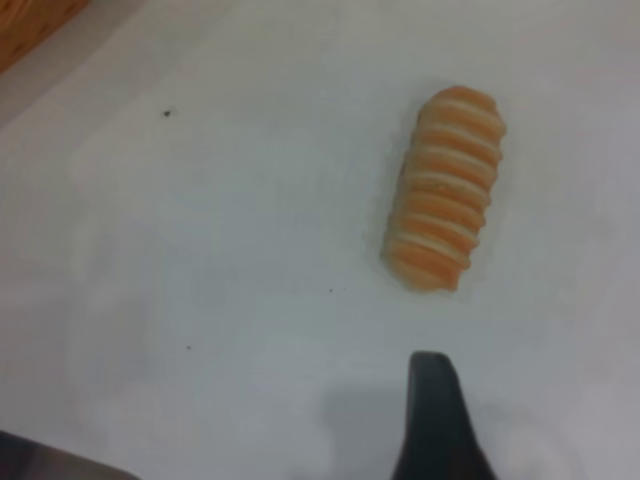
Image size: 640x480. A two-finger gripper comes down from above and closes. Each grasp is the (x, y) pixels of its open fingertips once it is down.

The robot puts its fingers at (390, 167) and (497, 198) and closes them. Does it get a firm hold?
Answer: Yes

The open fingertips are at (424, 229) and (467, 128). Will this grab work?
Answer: No

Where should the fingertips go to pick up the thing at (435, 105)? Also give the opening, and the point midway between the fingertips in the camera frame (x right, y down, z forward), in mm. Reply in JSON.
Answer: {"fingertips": [[383, 177], [501, 208]], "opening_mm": 84, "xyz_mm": [89, -37, 428]}

